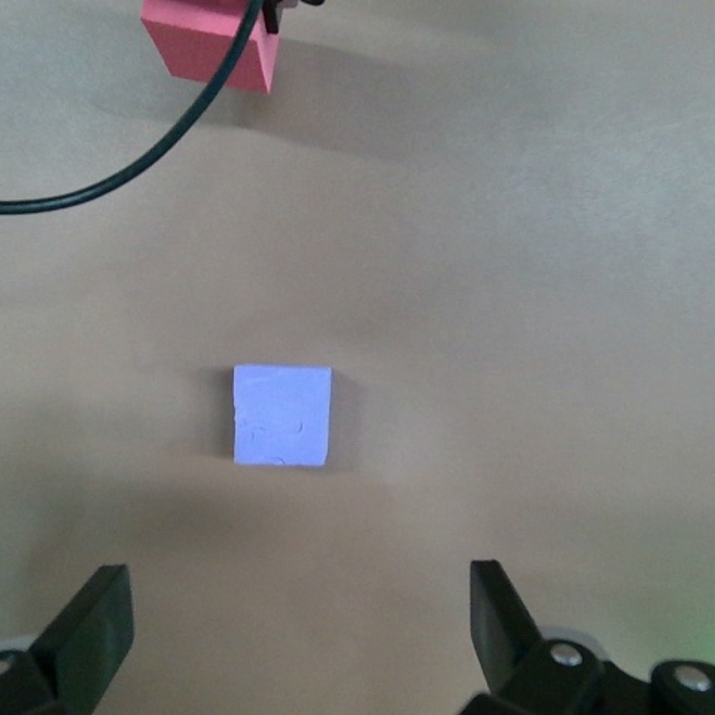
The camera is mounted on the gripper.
* **the purple block at (x=280, y=416) grasp width:** 60 millimeters
* **the purple block at (x=280, y=416) depth (from camera):** 361 millimeters
